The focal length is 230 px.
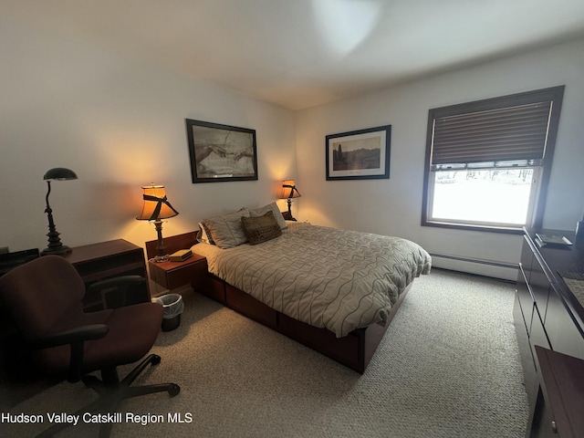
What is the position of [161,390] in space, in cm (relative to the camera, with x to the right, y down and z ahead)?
(-81, 106, 140)

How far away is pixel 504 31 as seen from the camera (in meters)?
1.96

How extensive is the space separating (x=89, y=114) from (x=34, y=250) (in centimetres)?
123

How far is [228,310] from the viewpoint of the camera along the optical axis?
2.37 metres

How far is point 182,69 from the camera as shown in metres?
2.49

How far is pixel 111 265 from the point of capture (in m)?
1.90

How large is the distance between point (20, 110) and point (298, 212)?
140 inches

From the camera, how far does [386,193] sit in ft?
11.1

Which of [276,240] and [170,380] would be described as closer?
[170,380]

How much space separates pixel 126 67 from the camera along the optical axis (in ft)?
7.23

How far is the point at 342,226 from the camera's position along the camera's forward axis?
12.9ft

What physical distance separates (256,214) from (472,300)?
2610 mm

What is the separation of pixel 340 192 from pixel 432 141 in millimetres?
1462

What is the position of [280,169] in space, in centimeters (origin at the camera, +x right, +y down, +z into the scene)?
(-20, -86, 393)

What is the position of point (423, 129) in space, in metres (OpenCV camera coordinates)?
(1.73, -1.18, 2.97)

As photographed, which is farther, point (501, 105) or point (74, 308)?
point (501, 105)

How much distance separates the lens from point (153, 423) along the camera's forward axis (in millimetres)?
1291

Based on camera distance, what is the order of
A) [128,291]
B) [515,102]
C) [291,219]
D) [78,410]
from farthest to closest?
[291,219] > [515,102] > [128,291] > [78,410]

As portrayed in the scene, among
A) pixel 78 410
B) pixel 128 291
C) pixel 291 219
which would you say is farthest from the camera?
pixel 291 219

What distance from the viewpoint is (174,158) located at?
2613mm

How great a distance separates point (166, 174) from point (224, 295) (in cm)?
150

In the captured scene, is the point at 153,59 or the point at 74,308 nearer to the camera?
the point at 74,308

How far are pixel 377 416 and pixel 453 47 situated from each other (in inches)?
123
